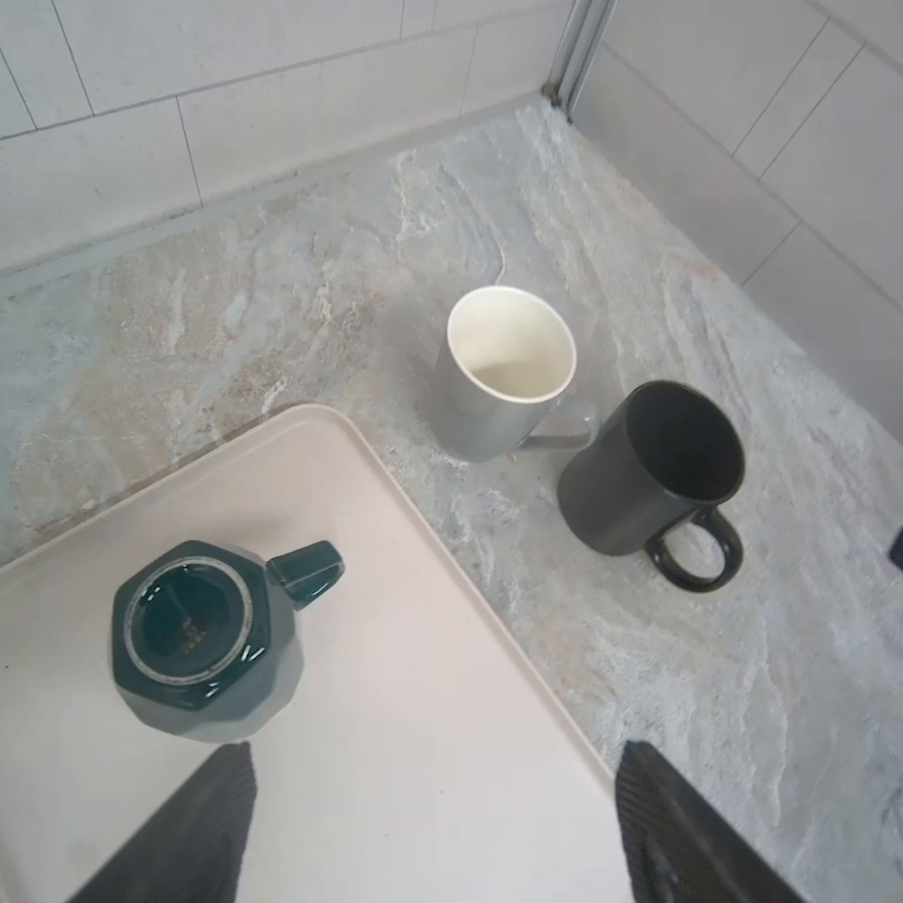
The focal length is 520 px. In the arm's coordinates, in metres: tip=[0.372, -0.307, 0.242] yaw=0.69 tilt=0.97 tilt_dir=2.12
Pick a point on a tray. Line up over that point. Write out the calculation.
Tray: at (400, 781)
Where the gripper would land: (362, 760)
Gap right in the image ~ 0.022 m
Gap up in the image ~ -0.010 m
Image right, in the arm's axes = (cos(yaw), sin(yaw)) = (cos(0.69), sin(0.69)) = (0.771, 0.637)
Image up, in the arm's axes = (-sin(yaw), cos(yaw)) = (-0.637, 0.771)
Move = gap right * image right + gap up * image up = 0.022 * (0.771, 0.637) + (-0.010) * (-0.637, 0.771) = (0.023, 0.006) m
New position = tip + move = (0.372, -0.307) + (0.023, 0.006) = (0.395, -0.301) m
Length of the move = sqrt(0.023**2 + 0.006**2) = 0.024 m
Lined up before moving (within 0.02 m)? 0.024 >= 0.02, so no
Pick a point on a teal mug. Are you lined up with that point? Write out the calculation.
Teal mug: at (197, 636)
Where the gripper would land: (362, 760)
Gap right in the image ~ -0.073 m
Gap up in the image ~ 0.039 m
Image right, in the arm's axes = (cos(yaw), sin(yaw)) = (cos(0.69), sin(0.69)) = (0.771, 0.637)
Image up, in the arm's axes = (-sin(yaw), cos(yaw)) = (-0.637, 0.771)
Move = gap right * image right + gap up * image up = -0.073 * (0.771, 0.637) + 0.039 * (-0.637, 0.771) = (-0.081, -0.016) m
New position = tip + move = (0.372, -0.307) + (-0.081, -0.016) = (0.291, -0.323) m
Length of the move = sqrt((-0.081)**2 + (-0.016)**2) = 0.083 m
Lined up (within 0.02 m)? 0.083 >= 0.02, so no
